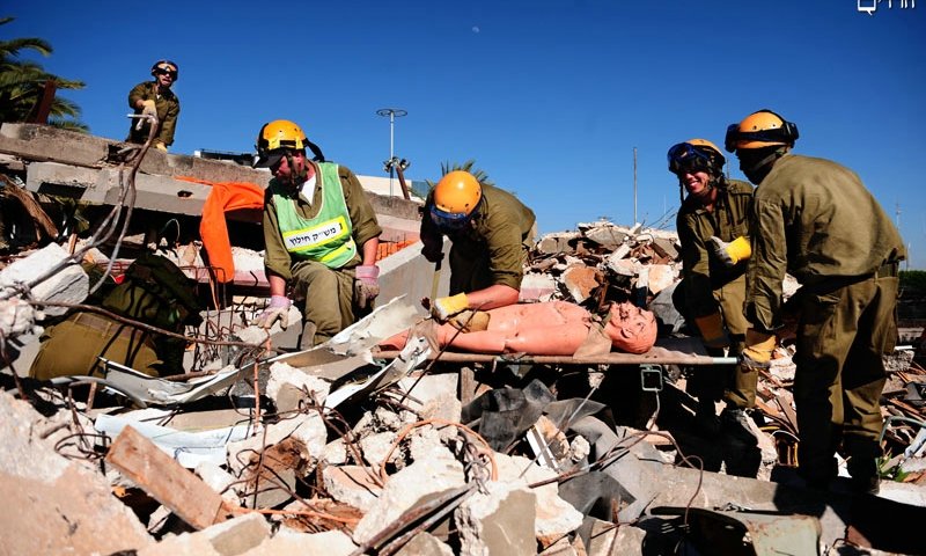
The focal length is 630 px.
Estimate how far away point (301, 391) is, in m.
3.070
